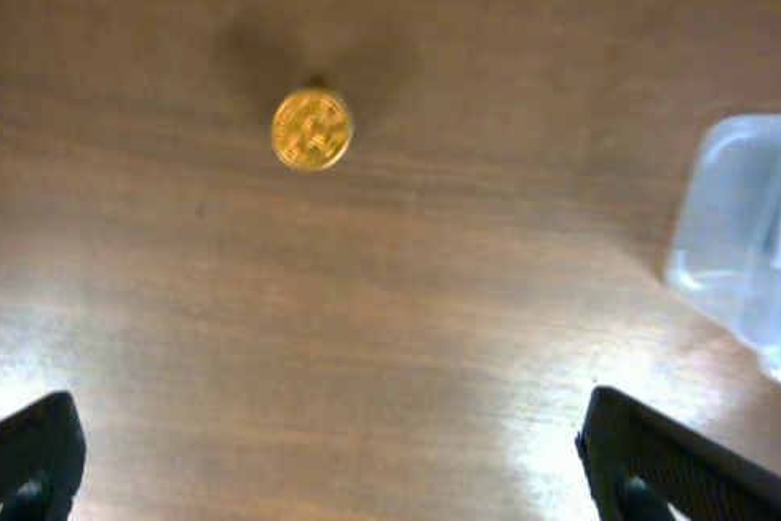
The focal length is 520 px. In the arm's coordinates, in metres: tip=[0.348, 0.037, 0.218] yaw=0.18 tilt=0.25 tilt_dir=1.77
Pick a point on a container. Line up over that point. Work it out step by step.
Container: pixel (780, 160)
Where the gripper would land: (338, 213)
Offset right in the picture ~ 0.267 m
Offset up in the picture ~ 0.035 m
Picture right, in the arm's axes = (cos(yaw), sin(yaw)) = (cos(0.18), sin(0.18)) = (0.984, 0.179)
Picture up, in the arm's axes = (-sin(yaw), cos(yaw)) = (-0.179, 0.984)
Move = offset right * picture right + offset up * picture up = 0.267 * (0.984, 0.179) + 0.035 * (-0.179, 0.984) = (0.256, 0.082) m
New position = tip + move = (0.348, 0.037) + (0.256, 0.082) = (0.604, 0.119) m
Distance to move = sqrt(0.256**2 + 0.082**2) = 0.269 m
Lined up to begin with (within 0.02 m)? 0.269 >= 0.02, so no
